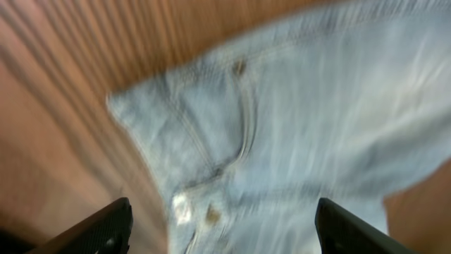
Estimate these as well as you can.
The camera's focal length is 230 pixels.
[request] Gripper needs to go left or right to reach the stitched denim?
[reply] Right.
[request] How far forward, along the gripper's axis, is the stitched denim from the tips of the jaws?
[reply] Approx. 0.14 m.
